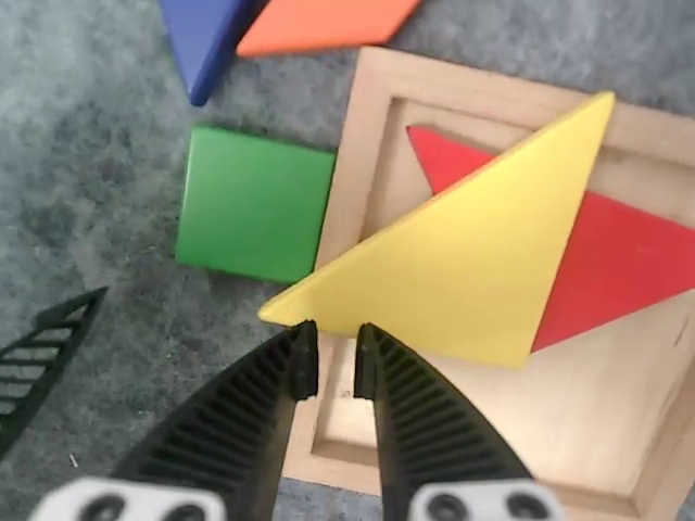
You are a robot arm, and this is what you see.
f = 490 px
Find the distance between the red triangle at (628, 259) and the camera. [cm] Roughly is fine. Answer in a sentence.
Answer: Measured from the camera, the red triangle at (628, 259) is 12 cm away.
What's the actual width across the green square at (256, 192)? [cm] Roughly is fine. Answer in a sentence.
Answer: The span of the green square at (256, 192) from edge to edge is 3 cm.
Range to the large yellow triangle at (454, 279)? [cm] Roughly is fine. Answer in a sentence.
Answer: From the viewpoint of this photo, the large yellow triangle at (454, 279) is 12 cm away.
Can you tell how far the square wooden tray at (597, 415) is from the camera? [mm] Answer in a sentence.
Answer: The estimated depth of the square wooden tray at (597, 415) from the camera is 146 mm.
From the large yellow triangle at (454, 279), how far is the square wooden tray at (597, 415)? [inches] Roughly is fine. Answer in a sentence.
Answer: The large yellow triangle at (454, 279) and the square wooden tray at (597, 415) sit about 3 in from each other.
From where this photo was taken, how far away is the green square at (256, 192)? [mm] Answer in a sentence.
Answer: The camera sees the green square at (256, 192) at a depth of 122 mm.
